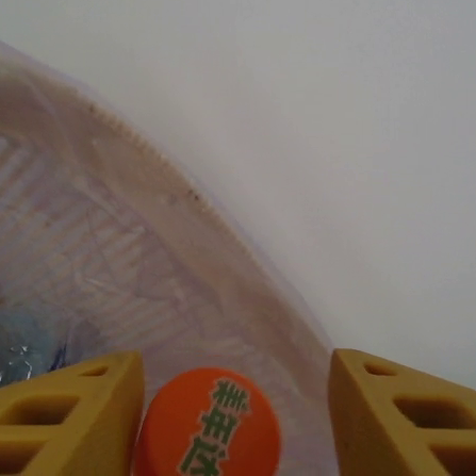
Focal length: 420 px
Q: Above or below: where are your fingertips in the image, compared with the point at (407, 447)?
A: Above.
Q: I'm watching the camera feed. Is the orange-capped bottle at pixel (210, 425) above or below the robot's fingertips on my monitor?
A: Below.
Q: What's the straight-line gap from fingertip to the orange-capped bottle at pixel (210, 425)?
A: 1.7 centimetres.
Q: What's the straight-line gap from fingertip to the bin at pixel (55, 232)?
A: 6.9 centimetres.
